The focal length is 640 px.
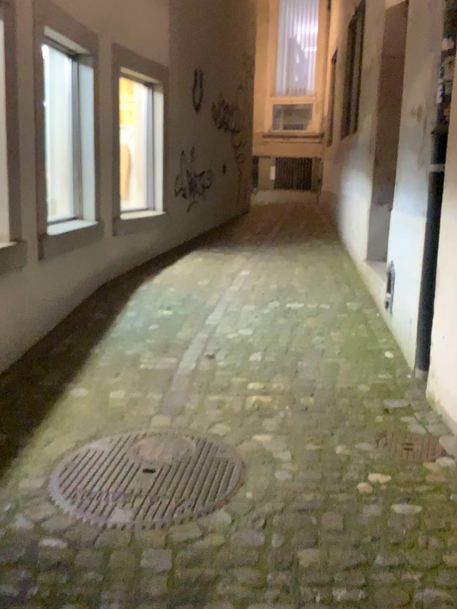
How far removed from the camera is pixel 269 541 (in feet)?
6.55

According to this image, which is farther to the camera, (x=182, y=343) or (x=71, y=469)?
(x=182, y=343)

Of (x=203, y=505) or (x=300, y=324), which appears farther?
(x=300, y=324)

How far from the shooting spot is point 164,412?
2.94 m

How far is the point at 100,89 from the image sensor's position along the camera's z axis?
4.81 metres

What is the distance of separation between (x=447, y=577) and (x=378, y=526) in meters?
0.28

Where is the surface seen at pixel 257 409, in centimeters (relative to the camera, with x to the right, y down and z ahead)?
(13, 48, 296)

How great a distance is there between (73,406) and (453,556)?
5.72 feet

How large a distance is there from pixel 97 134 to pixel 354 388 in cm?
284

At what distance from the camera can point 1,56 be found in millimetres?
3164

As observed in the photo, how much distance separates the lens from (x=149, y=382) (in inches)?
128

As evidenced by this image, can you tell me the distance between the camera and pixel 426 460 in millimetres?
2498

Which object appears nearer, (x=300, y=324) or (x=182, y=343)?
(x=182, y=343)

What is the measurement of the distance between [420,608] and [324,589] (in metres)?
0.26

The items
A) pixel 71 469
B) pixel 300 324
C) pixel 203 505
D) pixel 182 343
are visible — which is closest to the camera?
pixel 203 505

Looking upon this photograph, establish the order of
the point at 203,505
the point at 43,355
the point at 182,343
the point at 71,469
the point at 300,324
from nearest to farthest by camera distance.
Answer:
the point at 203,505 < the point at 71,469 < the point at 43,355 < the point at 182,343 < the point at 300,324

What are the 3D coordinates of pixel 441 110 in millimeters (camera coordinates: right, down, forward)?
(956, -869, 2834)

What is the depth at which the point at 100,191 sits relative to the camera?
489cm

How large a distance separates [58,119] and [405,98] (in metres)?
2.34

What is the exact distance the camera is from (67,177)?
453cm

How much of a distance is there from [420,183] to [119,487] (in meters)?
2.10

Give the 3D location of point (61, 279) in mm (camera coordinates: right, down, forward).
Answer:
(-1054, -159, 4104)

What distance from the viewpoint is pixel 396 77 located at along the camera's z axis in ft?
13.1
